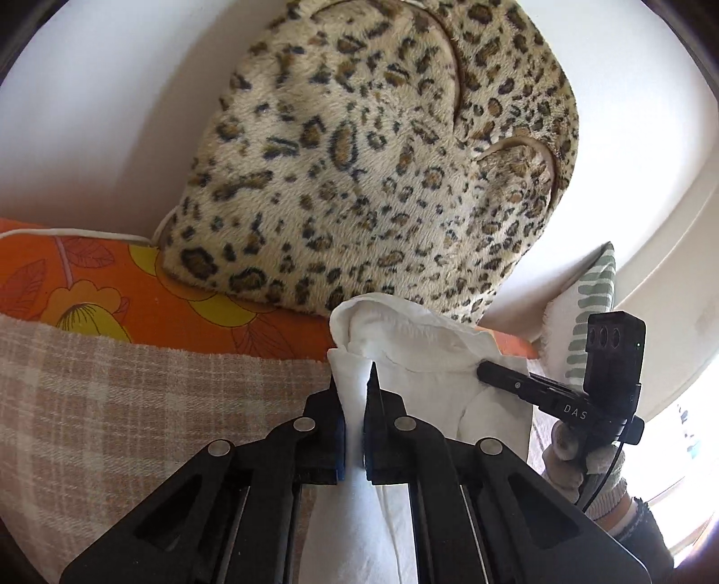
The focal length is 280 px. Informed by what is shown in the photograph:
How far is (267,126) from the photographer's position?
0.134 m

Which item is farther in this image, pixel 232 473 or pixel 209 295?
pixel 209 295

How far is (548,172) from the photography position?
0.219 metres

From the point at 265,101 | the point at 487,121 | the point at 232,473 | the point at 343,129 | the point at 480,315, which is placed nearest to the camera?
the point at 232,473

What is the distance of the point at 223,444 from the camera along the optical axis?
0.208ft

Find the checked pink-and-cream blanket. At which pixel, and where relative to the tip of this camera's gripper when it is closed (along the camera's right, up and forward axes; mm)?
(134, 413), offset (-114, -24, -32)

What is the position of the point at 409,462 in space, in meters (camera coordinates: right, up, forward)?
(0.015, -0.045, 0.065)

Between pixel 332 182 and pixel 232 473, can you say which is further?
pixel 332 182

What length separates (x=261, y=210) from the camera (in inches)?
6.30

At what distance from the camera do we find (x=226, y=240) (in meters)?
0.160

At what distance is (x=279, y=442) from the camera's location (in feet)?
0.222

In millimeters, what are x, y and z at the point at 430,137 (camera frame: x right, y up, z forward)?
(57, 124, 176)

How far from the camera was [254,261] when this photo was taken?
0.175 metres

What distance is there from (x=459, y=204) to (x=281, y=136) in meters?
0.163

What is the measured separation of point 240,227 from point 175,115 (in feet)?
0.362

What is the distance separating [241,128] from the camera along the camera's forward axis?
128 millimetres

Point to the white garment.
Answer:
(418, 355)

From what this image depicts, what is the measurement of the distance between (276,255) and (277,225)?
0.83 inches

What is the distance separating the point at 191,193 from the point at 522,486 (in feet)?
0.674

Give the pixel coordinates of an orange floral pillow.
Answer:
(89, 288)
